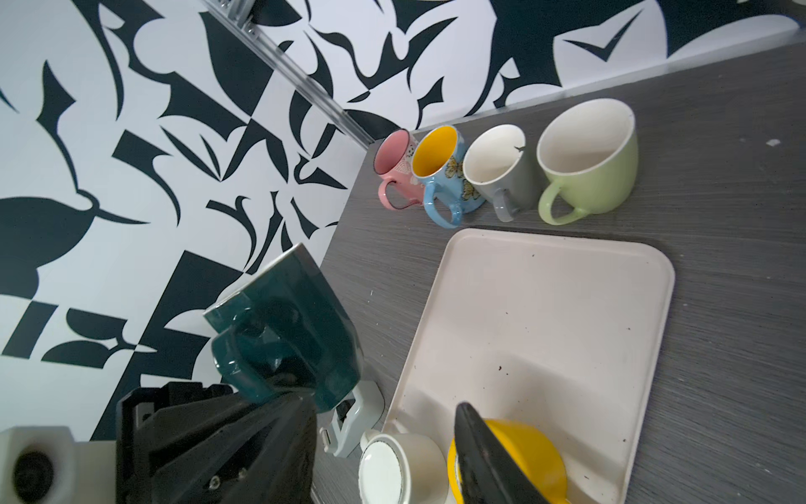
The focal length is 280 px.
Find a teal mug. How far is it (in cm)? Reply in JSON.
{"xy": [286, 347], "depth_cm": 18.8}
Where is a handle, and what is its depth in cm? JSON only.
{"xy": [550, 195], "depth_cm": 29.6}
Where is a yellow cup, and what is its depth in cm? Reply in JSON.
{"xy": [530, 448], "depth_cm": 24.9}
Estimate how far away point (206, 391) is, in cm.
22.2
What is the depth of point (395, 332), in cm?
49.8
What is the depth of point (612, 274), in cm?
30.9
